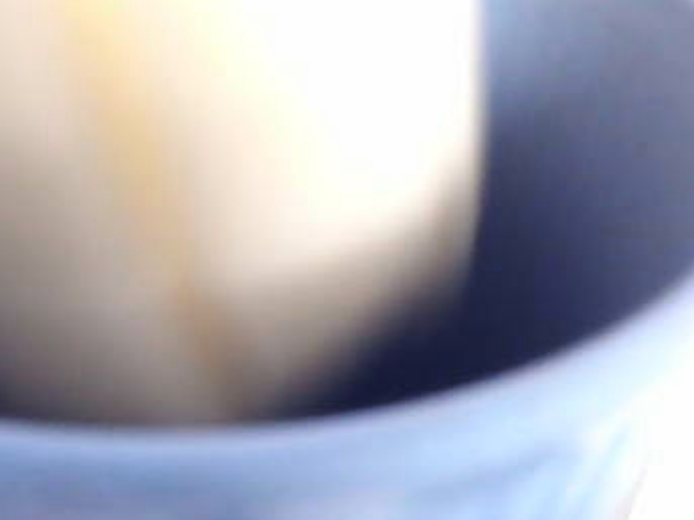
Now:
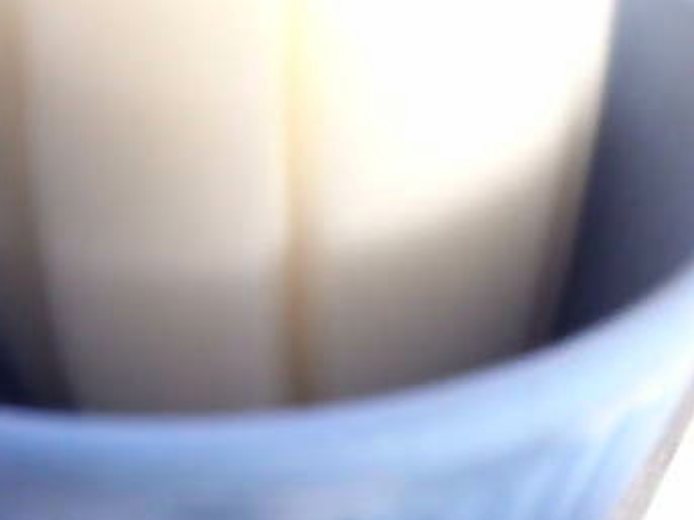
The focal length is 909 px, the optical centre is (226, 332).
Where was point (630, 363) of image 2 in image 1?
moved
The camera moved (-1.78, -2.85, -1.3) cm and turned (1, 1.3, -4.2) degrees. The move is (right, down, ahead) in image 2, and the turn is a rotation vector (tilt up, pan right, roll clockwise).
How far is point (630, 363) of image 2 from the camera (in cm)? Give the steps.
In image 1: it moved, so can't triangulate
Depth: about 5.4 cm
